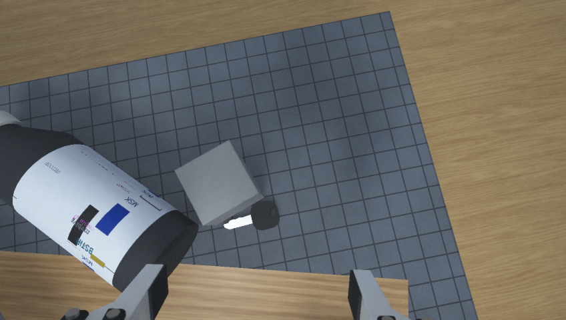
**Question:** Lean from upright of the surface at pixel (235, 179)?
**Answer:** about 90 deg

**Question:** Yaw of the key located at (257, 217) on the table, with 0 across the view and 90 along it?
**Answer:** about 14 deg

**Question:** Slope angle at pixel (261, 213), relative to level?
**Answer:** about 0 deg

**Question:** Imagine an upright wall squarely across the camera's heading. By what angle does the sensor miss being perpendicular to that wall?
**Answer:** about 11 deg

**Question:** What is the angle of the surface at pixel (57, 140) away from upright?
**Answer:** about 33 deg

